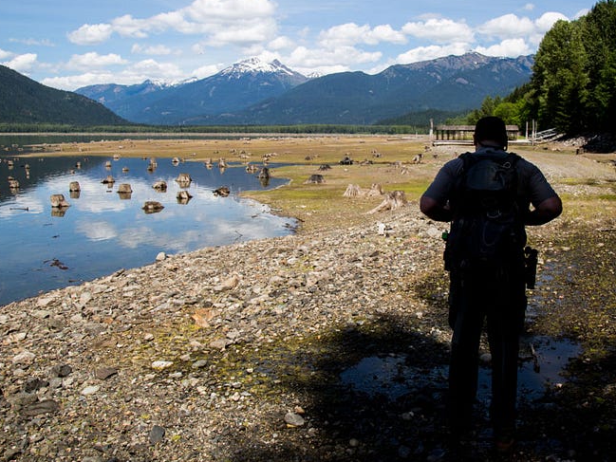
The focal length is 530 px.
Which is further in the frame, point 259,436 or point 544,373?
point 544,373

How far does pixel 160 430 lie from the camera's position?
7.40 meters

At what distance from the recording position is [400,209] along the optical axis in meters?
31.0

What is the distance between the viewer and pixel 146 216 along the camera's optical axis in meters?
39.3

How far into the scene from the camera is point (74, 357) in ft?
34.4

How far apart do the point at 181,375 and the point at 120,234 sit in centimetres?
2532

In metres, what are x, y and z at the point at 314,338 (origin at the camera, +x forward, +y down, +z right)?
(10.76, 2.19, 0.14)

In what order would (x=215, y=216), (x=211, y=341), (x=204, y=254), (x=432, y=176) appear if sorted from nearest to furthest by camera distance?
(x=211, y=341)
(x=204, y=254)
(x=215, y=216)
(x=432, y=176)

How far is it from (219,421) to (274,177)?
57.5 m

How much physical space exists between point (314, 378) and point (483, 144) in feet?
15.7

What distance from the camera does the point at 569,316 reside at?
36.4ft

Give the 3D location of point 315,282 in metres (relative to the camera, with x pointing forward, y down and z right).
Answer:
(13.95, 1.35, 0.20)

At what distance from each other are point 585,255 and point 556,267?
5.27 feet

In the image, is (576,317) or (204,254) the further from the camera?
(204,254)

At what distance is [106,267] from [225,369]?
17.0 metres

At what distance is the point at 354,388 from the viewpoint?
330 inches

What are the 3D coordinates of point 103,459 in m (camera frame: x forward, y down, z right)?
(6.84, 2.94, -2.62)

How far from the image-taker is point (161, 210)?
42.1 metres

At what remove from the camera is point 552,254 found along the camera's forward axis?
16.0 metres

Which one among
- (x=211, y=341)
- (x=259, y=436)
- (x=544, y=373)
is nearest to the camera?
(x=259, y=436)

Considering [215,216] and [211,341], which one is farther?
[215,216]

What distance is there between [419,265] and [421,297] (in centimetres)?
252

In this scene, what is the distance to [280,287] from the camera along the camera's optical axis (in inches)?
542
